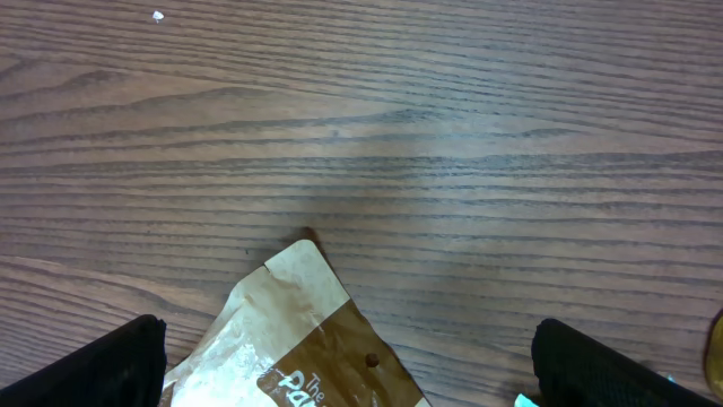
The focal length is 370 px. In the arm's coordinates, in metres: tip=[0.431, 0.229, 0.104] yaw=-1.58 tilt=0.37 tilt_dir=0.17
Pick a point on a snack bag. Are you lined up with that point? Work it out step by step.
Snack bag: at (292, 352)
Going straight down, the gripper lands at: (372, 252)
Gap right in the image ≈ -0.040 m
Gap up in the image ≈ -0.047 m
Image right, in the arm's axes = (cos(yaw), sin(yaw)) = (cos(-1.58), sin(-1.58)) = (-0.009, -1.000)
Image up, in the arm's axes = (-sin(yaw), cos(yaw)) = (1.000, -0.009)
Move = gap right · image right + gap up · image up = -0.040 · (-0.009, -1.000) + (-0.047) · (1.000, -0.009) = (-0.047, 0.040) m
New position = tip + move = (0.431, 0.229) + (-0.047, 0.040) = (0.384, 0.269) m
Distance to move = √((-0.047)² + 0.040²) = 0.062 m
Lined up (within 0.02 m)? 0.062 ≥ 0.02, so no
